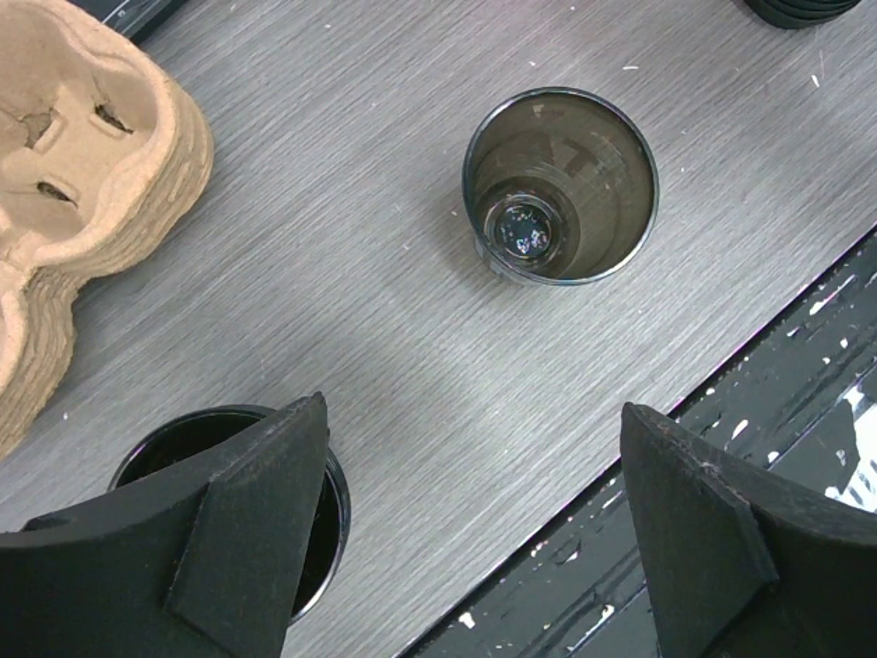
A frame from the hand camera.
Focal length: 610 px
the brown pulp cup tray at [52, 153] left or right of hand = Left
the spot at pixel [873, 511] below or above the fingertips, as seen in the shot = Below
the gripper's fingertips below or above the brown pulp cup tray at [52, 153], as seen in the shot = Below
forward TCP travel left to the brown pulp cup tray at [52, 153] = 17.1 cm
